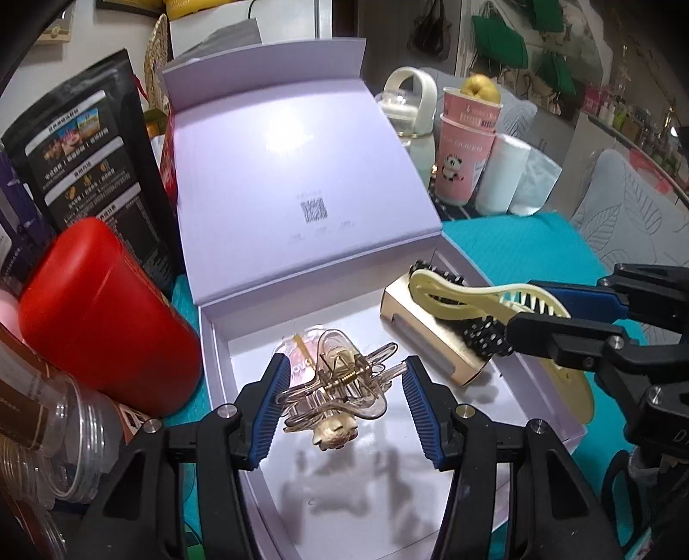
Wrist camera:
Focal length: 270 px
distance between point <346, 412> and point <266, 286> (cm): 12.4
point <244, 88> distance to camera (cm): 21.2
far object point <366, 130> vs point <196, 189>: point <366, 130>
